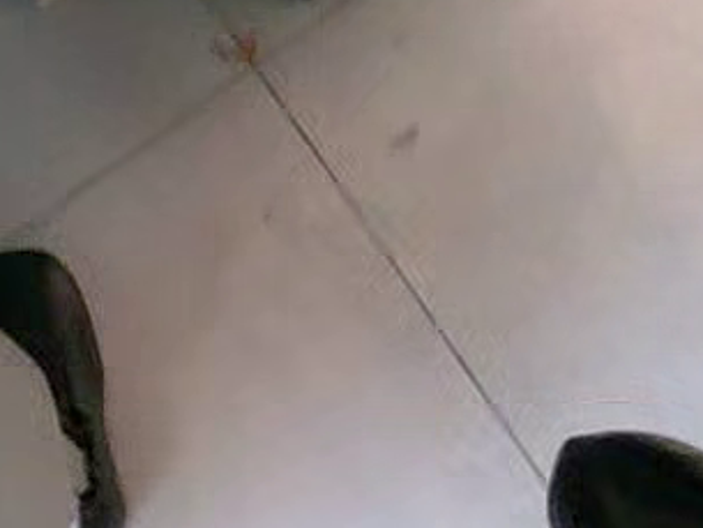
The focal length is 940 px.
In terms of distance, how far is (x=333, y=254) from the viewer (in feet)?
1.989

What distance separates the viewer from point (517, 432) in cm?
61.9

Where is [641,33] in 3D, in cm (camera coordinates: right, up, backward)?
(17.8, 14.2, -63.4)

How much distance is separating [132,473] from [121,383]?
2.34 inches

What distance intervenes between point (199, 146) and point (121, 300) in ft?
0.364

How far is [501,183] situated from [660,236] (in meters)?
0.107

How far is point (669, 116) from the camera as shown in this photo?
63.5 cm

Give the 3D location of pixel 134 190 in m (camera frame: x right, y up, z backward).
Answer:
(-0.139, 0.047, -0.594)

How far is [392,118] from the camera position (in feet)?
2.006

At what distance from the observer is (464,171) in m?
0.616

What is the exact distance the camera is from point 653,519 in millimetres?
87

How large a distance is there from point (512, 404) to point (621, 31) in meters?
0.244

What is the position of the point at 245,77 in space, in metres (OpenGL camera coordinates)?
(-0.068, 0.117, -0.601)

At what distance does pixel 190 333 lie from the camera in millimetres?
595

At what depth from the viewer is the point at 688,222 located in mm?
635

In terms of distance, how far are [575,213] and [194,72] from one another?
0.843 ft

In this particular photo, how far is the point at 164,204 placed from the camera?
1.955 feet

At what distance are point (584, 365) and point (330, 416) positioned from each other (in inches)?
6.54
